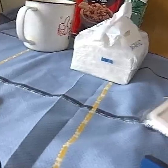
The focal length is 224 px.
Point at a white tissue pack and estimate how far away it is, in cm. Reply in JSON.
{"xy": [110, 52], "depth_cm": 28.4}
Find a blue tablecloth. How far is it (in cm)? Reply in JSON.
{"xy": [56, 109], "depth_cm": 22.3}
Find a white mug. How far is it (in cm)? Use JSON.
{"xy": [44, 25], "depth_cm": 34.3}
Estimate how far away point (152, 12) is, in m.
0.514
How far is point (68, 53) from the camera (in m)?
0.370
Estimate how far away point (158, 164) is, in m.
0.118
